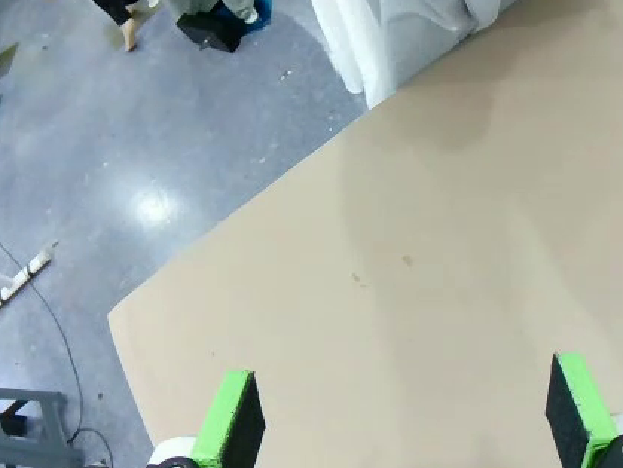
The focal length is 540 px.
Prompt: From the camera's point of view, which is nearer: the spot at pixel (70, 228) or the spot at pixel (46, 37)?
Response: The spot at pixel (70, 228), by the look of it.

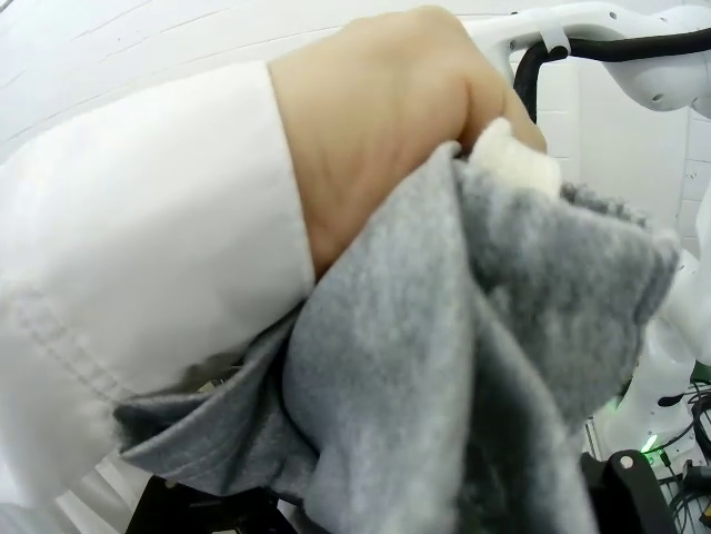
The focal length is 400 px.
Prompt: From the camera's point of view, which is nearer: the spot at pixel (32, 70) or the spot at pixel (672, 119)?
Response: The spot at pixel (672, 119), by the look of it.

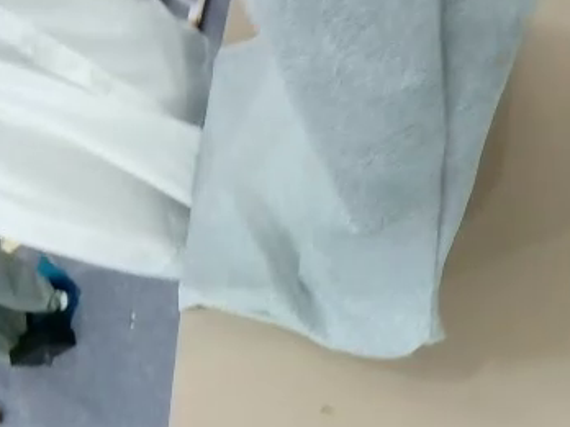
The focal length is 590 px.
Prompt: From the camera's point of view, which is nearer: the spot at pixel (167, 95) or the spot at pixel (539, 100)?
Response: The spot at pixel (539, 100), by the look of it.

